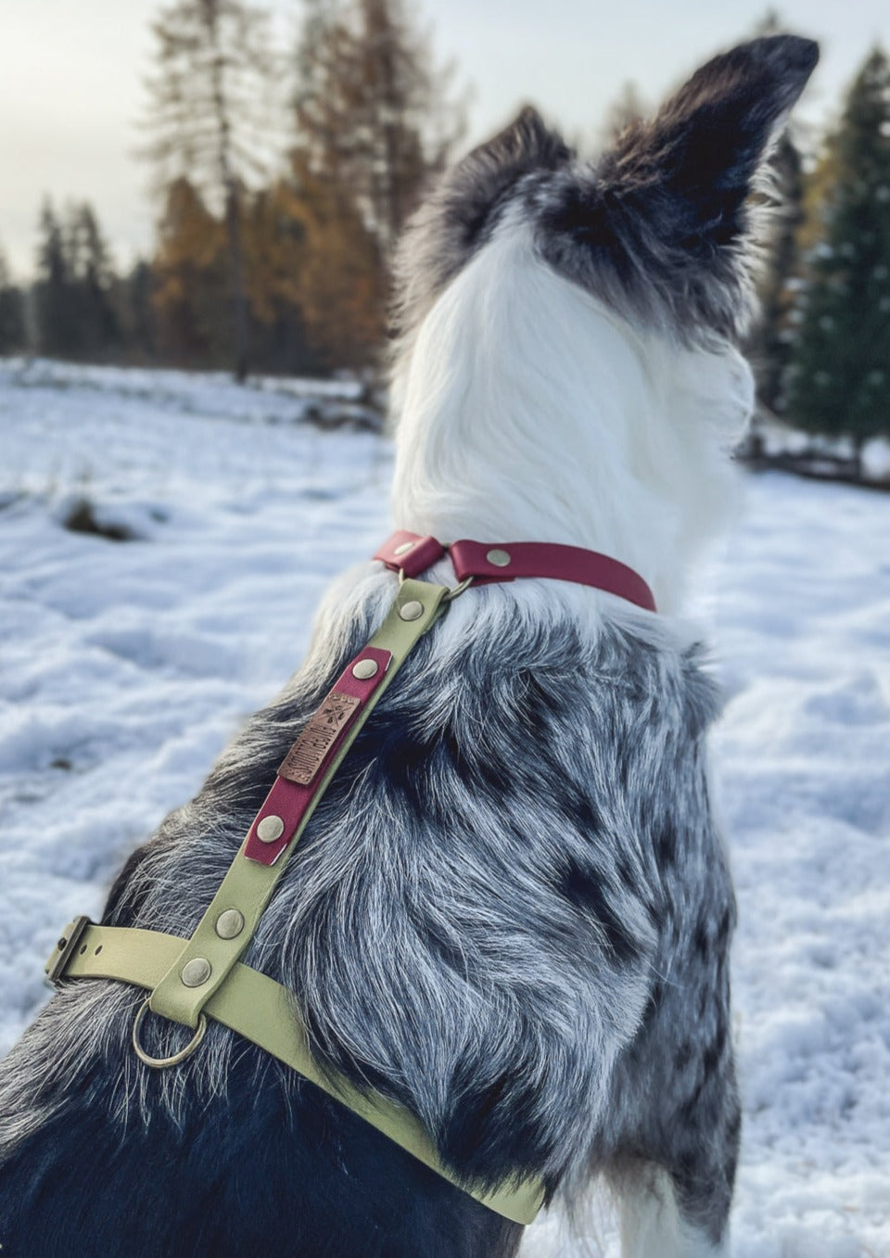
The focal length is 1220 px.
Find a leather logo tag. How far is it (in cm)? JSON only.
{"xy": [317, 739], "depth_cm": 54.2}
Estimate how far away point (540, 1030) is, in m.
0.498
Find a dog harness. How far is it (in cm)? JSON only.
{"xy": [282, 828], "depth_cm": 51.7}
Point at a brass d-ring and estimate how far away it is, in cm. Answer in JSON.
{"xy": [175, 1056], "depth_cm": 46.3}
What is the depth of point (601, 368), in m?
0.699
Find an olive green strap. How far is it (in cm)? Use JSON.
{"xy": [270, 1032], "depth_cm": 47.0}
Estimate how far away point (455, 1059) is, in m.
0.485
